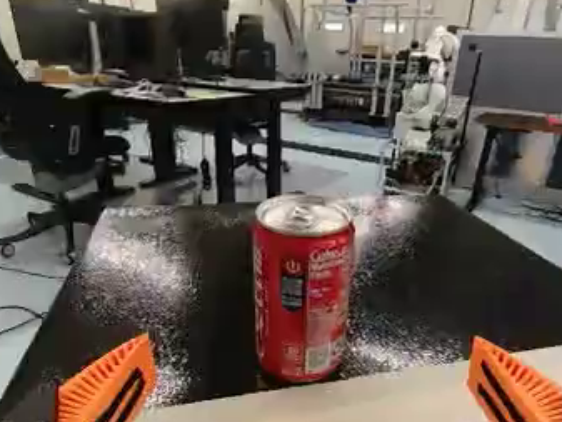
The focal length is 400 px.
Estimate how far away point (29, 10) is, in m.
2.043
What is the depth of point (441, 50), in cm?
258.5
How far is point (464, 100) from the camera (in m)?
3.019
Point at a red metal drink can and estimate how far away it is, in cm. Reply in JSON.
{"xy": [306, 291], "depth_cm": 22.4}
